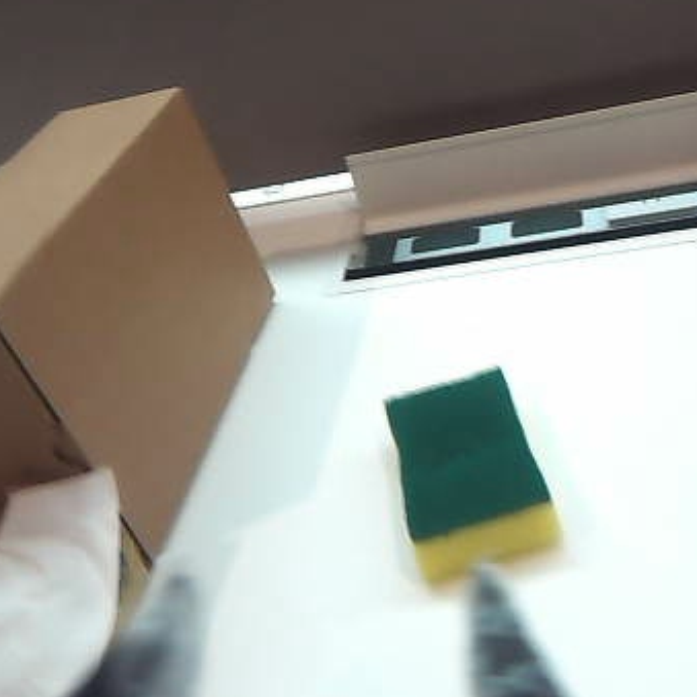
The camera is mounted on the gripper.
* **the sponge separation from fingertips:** 377 millimeters
